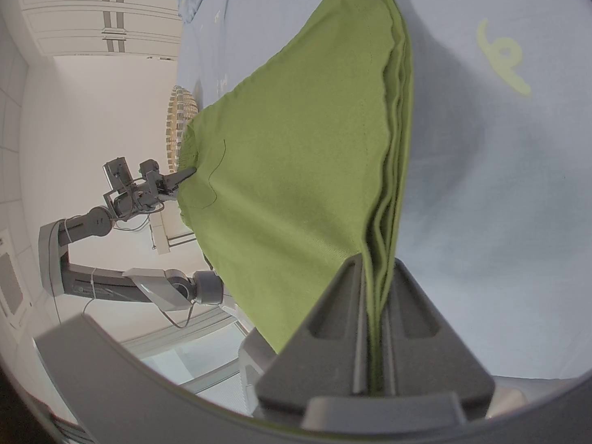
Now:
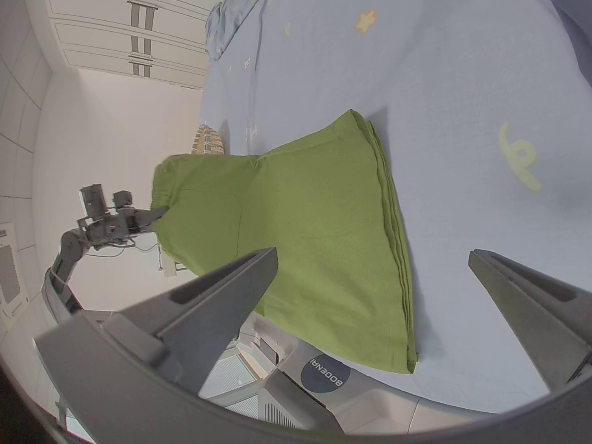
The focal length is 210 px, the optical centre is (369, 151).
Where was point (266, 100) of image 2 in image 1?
[234, 47]
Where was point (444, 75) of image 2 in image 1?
out of view
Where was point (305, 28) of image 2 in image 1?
out of view
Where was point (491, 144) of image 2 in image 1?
[469, 45]
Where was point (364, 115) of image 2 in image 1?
moved
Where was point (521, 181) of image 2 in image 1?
[506, 84]
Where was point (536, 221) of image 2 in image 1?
[527, 132]
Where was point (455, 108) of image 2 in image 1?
[426, 11]
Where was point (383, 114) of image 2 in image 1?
hidden
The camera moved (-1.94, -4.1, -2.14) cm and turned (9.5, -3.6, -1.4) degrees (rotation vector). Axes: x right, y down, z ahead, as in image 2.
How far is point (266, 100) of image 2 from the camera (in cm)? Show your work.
Same point in image 1: (234, 47)
Lens distortion: too large to triangulate
Estimated depth ≈ 39.6 cm
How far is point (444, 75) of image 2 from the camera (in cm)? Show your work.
Same point in image 1: out of view, so can't triangulate
Estimated depth ≈ 17.3 cm
